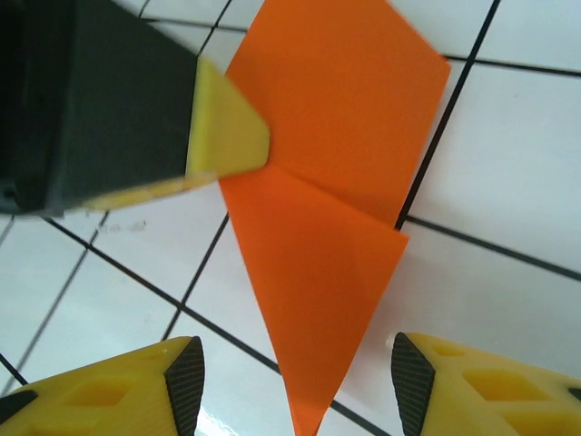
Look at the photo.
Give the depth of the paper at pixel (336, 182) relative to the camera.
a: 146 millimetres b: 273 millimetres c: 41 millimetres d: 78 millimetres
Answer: a
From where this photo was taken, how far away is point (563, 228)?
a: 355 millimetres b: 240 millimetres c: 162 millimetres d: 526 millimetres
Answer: c
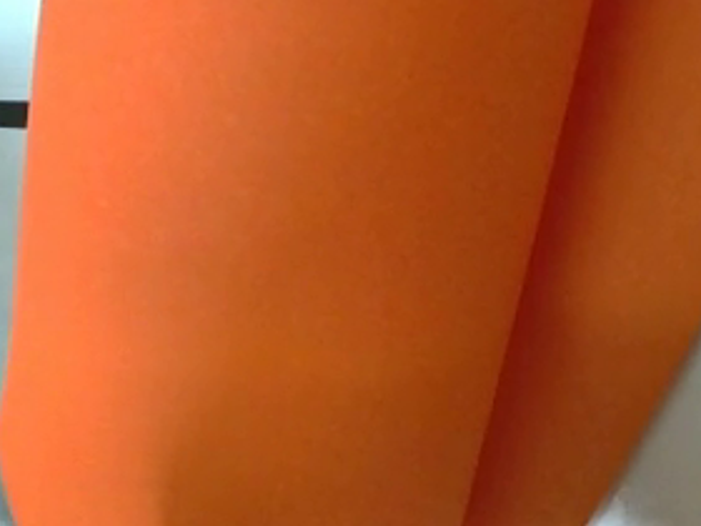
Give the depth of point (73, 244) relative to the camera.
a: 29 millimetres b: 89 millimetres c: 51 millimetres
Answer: b
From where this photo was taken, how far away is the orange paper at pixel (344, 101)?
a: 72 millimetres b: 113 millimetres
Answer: a
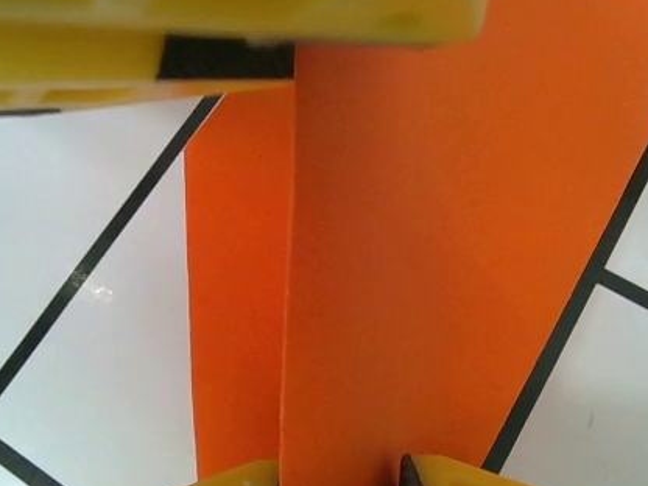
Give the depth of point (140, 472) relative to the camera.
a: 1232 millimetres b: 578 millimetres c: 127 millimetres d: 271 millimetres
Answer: c
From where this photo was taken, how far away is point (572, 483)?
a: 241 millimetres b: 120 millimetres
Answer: b
